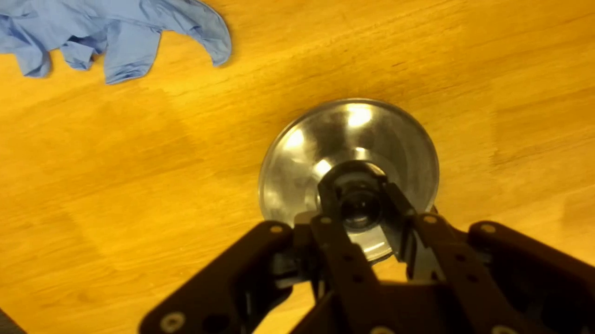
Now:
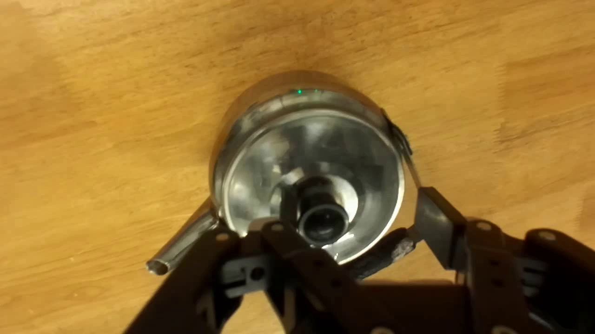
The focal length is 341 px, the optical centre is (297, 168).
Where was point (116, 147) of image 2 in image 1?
[215, 175]
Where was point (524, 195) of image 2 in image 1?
[515, 203]
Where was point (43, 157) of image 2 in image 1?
[168, 182]
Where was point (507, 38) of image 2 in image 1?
[497, 93]
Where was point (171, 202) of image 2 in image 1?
[250, 210]
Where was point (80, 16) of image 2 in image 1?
[198, 94]
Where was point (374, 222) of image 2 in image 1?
hidden
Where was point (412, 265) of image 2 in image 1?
hidden
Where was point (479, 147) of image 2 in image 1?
[478, 168]
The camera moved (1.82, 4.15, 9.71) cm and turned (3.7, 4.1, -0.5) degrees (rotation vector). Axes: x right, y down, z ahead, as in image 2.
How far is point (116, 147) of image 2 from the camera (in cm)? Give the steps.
In image 1: (215, 175)
Lens distortion: small
With the camera's turn undone = (215, 175) rotated by (-3.7, -4.1, 0.5) degrees = (188, 197)
Parallax in x = 188 - 116 = 72 px
Pixels from centre = 188 - 297 = -109 px
Depth = (focal length * move right - pixels from centre * move ahead) / parallax = (341 * 1.82 - (-109) * 9.71) / 72 = (620.62 - (-1058.39)) / 72 = 1679.01 / 72 = 23.3 cm
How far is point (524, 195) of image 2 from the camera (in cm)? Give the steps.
In image 1: (515, 203)
Lens distortion: small
With the camera's turn undone = (515, 203) rotated by (-3.7, -4.1, 0.5) degrees = (483, 225)
Parallax in x = 483 - 524 = -41 px
Pixels from centre = 483 - 297 = 186 px
Depth = (focal length * move right - pixels from centre * move ahead) / parallax = (341 * 1.82 - 186 * 9.71) / (-41) = (620.62 - 1806.06) / (-41) = -1185.44 / (-41) = 28.9 cm
